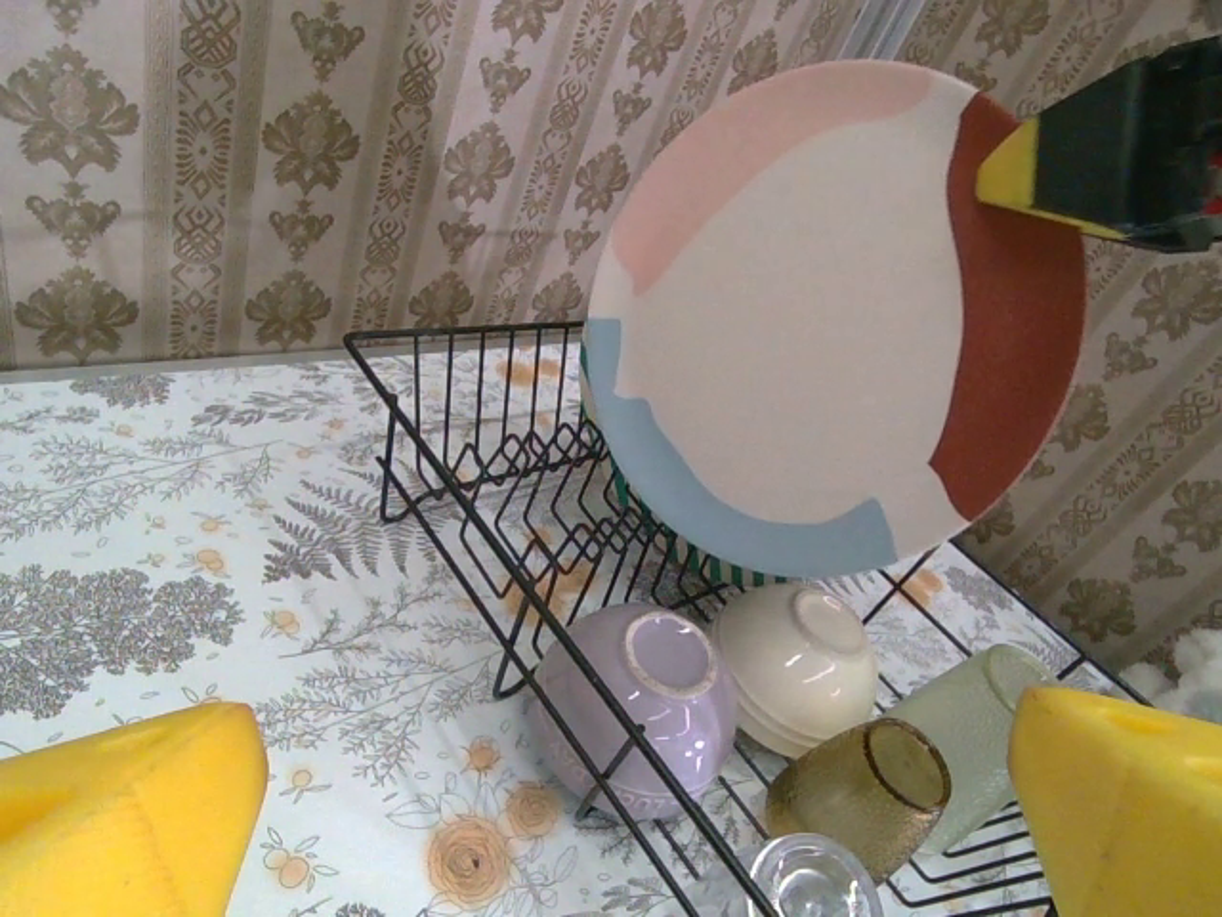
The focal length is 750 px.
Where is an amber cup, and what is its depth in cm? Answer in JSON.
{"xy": [854, 788], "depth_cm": 35.9}
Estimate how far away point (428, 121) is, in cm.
56.5
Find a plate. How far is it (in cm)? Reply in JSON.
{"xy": [833, 316], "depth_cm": 36.8}
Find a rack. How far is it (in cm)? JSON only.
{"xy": [510, 499], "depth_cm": 56.2}
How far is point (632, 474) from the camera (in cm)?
42.4
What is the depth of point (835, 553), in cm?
36.2
